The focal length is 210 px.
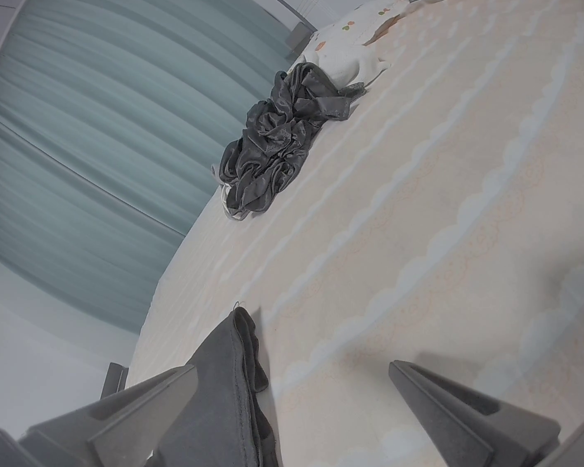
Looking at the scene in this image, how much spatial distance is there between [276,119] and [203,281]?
1.231 ft

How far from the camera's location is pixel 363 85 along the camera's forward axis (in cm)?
33.6

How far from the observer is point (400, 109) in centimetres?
22.6

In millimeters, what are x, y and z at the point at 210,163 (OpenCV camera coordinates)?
(-585, -516, 1478)

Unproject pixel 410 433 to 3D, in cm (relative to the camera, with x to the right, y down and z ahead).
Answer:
(5.9, 9.5, 6.9)

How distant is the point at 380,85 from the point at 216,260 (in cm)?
46.4

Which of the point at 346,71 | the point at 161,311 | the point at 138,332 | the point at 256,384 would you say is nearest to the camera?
the point at 256,384

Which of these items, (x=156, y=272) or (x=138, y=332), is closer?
(x=156, y=272)

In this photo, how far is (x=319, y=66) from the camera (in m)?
0.34

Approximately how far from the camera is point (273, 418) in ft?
0.43

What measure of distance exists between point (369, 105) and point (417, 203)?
227mm

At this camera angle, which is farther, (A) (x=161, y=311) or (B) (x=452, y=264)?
(A) (x=161, y=311)

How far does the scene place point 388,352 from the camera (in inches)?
4.14

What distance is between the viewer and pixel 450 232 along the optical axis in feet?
0.38

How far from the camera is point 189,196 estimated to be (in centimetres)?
155.4

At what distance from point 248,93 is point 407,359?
5.349ft

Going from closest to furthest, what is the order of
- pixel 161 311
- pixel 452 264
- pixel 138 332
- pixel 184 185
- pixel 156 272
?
pixel 452 264
pixel 161 311
pixel 184 185
pixel 156 272
pixel 138 332

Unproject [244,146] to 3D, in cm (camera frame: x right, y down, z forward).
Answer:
(-8.7, -16.5, 38.9)

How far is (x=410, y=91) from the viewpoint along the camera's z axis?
0.755 feet

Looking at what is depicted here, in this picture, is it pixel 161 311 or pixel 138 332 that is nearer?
pixel 161 311

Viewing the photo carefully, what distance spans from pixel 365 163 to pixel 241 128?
4.695ft

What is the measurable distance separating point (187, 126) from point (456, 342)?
1.67 meters

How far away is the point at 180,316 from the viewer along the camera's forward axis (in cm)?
48.0
